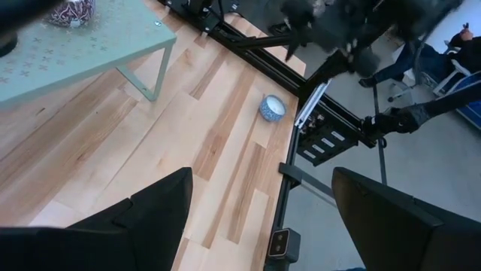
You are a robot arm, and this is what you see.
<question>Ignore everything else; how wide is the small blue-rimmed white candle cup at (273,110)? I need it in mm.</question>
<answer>The physical width of the small blue-rimmed white candle cup at (273,110) comes out to 69 millimetres.</answer>
